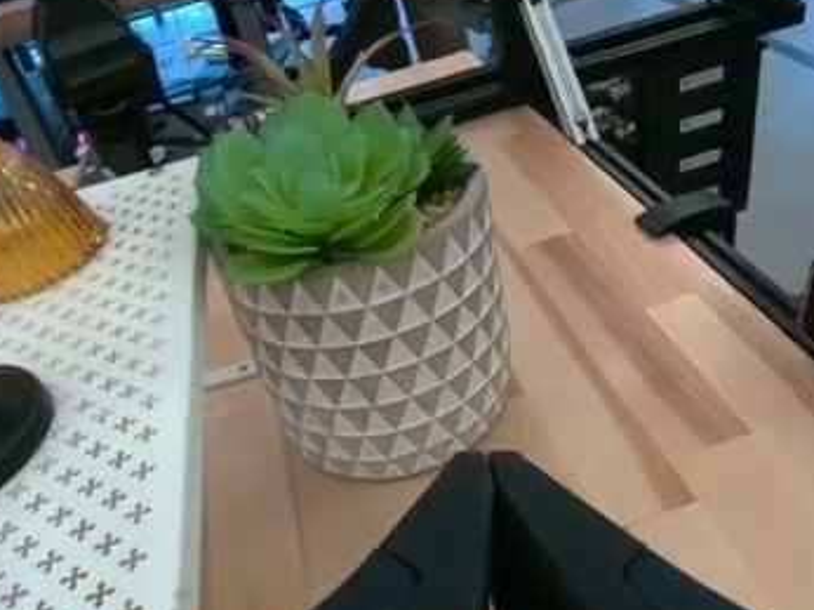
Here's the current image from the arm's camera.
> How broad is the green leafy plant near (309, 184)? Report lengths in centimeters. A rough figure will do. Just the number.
10
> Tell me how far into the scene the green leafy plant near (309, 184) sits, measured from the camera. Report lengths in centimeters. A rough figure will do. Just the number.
32
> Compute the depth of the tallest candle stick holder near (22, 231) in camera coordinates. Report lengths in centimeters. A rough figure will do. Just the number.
33
